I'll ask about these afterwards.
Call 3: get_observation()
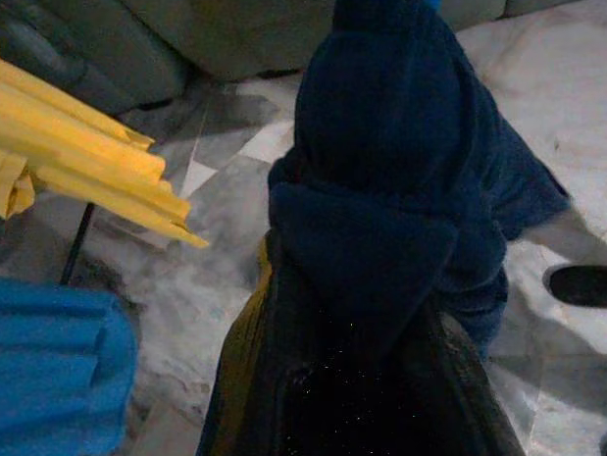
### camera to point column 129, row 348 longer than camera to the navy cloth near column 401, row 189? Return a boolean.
true

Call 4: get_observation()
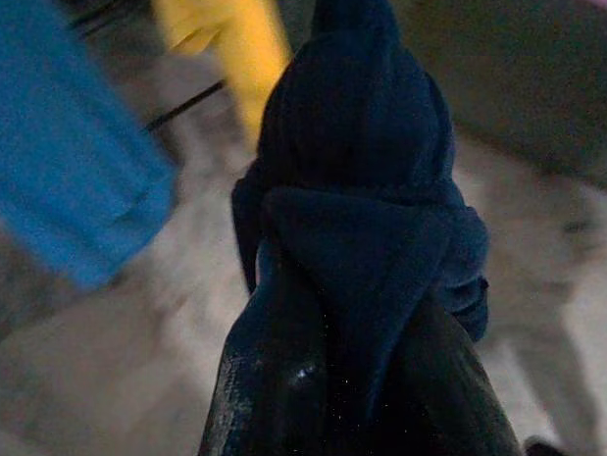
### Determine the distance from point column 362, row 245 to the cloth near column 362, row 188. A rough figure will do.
3cm

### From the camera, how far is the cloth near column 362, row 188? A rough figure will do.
9cm

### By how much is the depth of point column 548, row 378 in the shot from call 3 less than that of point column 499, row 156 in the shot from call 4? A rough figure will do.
31cm

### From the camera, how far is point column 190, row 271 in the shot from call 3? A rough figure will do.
95cm

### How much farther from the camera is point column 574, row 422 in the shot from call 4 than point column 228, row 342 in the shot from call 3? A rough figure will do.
56cm

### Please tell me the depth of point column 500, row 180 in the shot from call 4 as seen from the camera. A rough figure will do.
89cm

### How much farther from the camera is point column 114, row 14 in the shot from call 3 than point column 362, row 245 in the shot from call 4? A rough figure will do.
77cm

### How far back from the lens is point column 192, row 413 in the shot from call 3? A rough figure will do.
84cm

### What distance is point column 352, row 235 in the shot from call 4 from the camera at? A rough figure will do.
7cm

